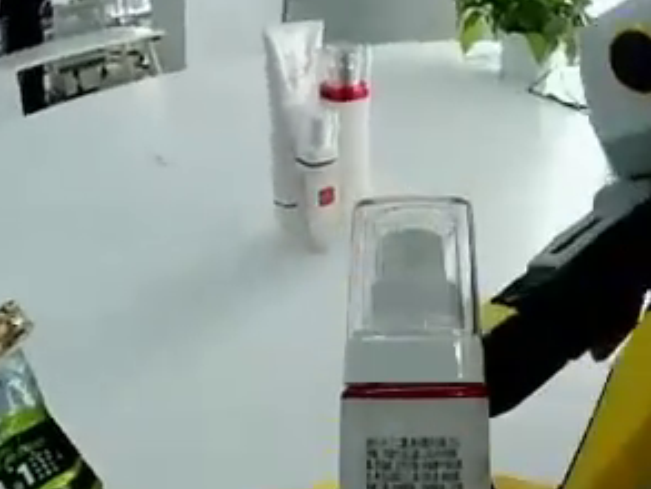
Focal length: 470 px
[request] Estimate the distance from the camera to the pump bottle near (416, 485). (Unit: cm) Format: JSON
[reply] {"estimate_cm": 7.2}
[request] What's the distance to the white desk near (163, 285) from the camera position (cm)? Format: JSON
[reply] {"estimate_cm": 35.9}
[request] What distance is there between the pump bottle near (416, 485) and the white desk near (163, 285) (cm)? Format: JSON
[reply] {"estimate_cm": 32.1}
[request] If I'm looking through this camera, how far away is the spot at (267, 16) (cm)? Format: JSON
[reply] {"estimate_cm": 276.0}
